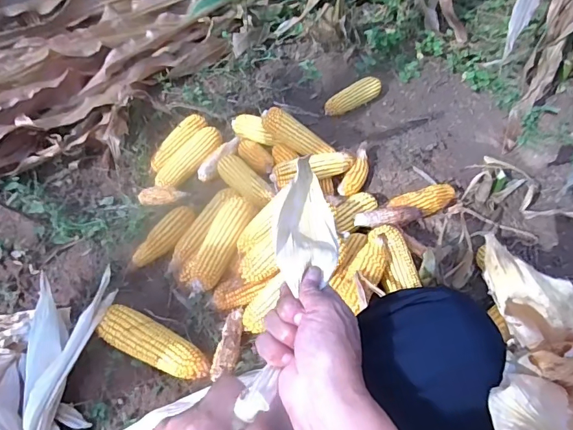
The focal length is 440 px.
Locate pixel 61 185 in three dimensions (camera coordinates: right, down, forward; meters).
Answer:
(-0.520, -0.067, 1.014)

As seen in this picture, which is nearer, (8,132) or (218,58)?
(8,132)

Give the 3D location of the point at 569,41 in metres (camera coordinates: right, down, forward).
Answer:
(0.816, -0.500, 1.258)

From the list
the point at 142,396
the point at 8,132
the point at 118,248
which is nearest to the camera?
the point at 142,396

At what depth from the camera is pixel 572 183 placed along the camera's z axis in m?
1.060

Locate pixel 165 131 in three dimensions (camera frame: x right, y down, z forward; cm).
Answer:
(-30.4, -21.0, 110.1)

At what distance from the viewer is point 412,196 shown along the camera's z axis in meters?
0.916

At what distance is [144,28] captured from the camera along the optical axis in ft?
4.193

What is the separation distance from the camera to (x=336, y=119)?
46.99 inches

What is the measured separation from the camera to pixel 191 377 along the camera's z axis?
682mm

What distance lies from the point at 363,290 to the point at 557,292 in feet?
1.503

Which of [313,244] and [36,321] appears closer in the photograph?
[313,244]

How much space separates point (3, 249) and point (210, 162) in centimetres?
46.1

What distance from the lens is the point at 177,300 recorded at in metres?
0.799

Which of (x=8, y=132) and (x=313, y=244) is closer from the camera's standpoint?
(x=313, y=244)

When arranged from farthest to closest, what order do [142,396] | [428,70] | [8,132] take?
[428,70], [8,132], [142,396]

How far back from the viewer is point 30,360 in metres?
0.715

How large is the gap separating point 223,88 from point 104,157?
14.97 inches

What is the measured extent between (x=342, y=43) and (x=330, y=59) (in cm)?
8.8

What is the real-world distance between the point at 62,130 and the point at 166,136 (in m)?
0.258

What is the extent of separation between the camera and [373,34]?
1412 mm

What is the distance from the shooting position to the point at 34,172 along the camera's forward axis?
39.69 inches

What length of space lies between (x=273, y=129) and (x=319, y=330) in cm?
73.5
